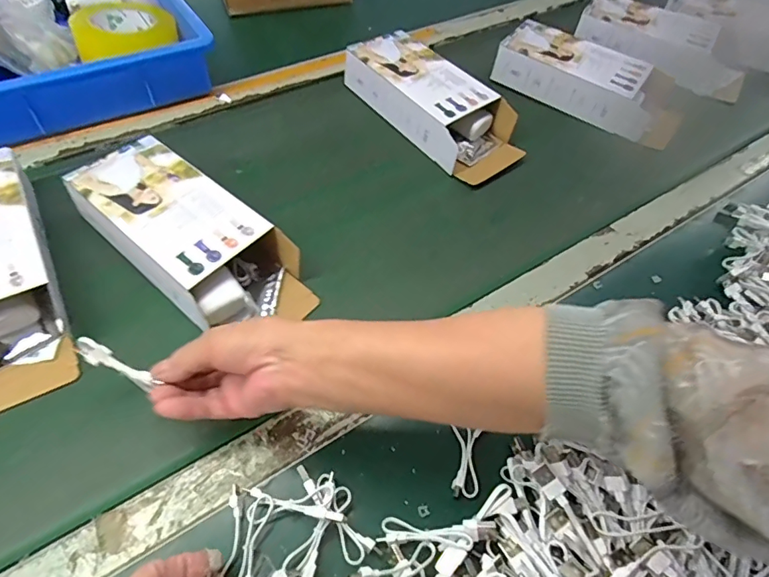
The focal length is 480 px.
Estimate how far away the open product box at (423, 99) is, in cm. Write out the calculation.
Opposite edges: (365, 41), (510, 165)
Actual span ≈ 24.6 cm
Span in the image = √((510 − 365)² + (165 − 41)²) = 191 px
Distance = focal length × actual span / span in the image = 480 × 24.6 / 191 = 61.8 cm
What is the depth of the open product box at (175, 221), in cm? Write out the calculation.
Opposite edges: (116, 149), (296, 319)
Actual span ≈ 23.8 cm
Span in the image = √((296 − 116)² + (319 − 149)²) = 248 px
Distance = focal length × actual span / span in the image = 480 × 23.8 / 248 = 46.1 cm
